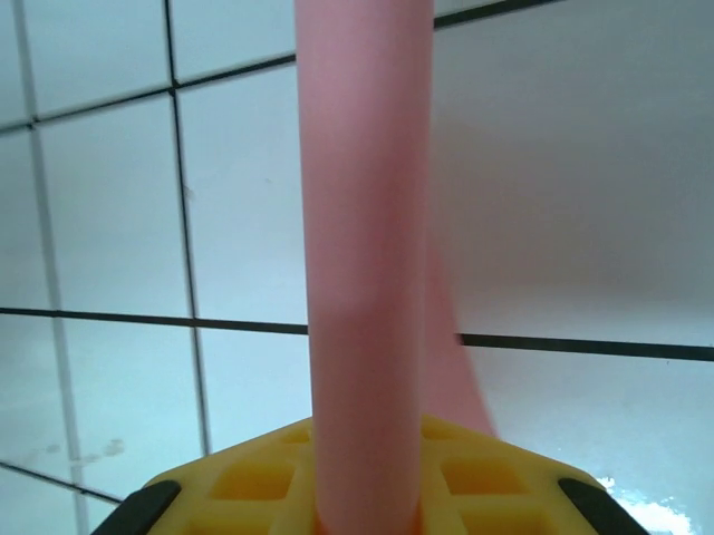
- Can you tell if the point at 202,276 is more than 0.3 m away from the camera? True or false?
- False
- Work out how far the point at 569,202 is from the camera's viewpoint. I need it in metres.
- Around 0.126 m
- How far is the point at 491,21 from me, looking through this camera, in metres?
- Around 0.129 m
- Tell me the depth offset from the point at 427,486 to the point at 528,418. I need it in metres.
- Around 0.077 m
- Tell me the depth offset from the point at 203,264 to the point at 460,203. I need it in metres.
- Around -0.048 m
